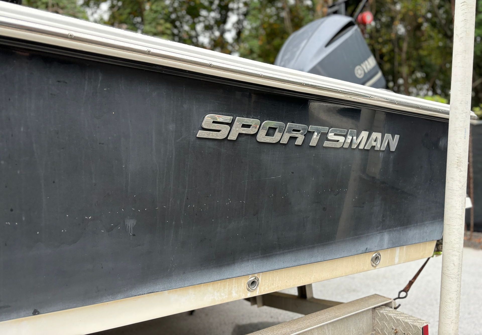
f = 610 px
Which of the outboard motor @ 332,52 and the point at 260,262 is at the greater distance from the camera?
the outboard motor @ 332,52
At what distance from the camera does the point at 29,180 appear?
1.82m
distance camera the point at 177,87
2.01m
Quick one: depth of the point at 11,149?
1.80m
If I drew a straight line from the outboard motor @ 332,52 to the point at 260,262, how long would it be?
1.45m
